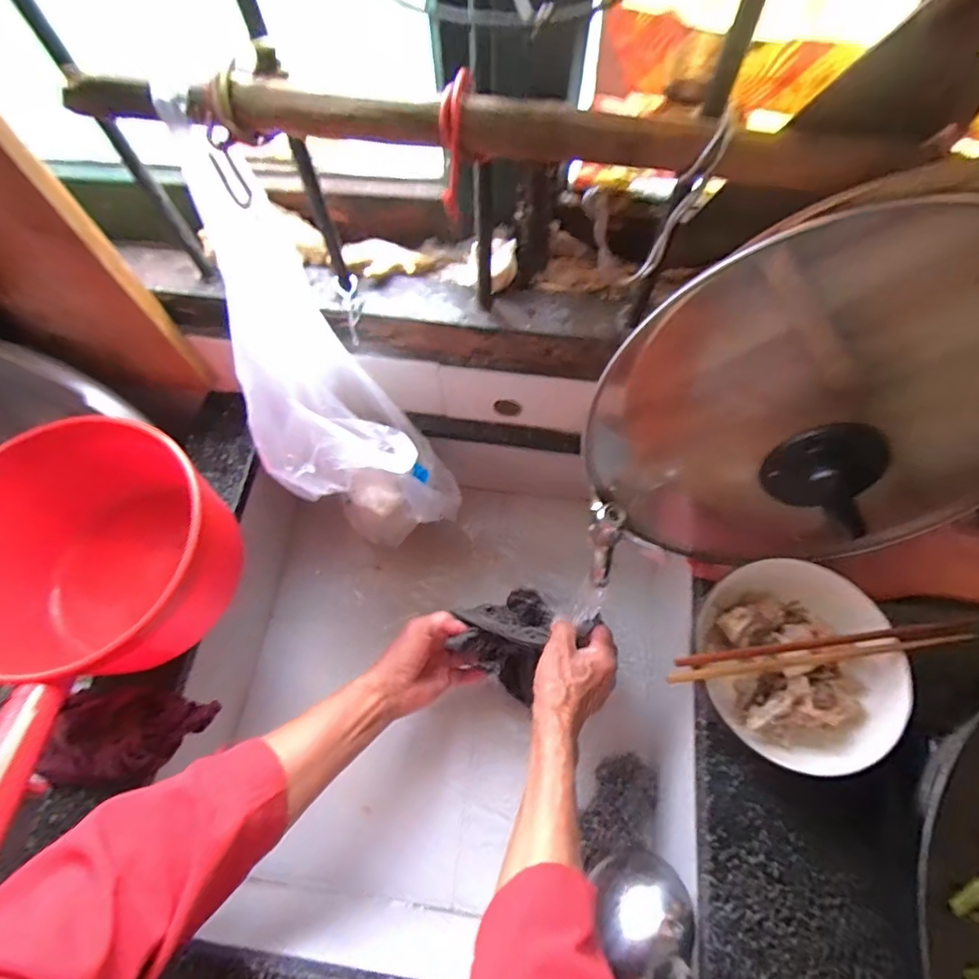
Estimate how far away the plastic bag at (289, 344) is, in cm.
43.7
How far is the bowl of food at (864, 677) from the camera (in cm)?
42.7
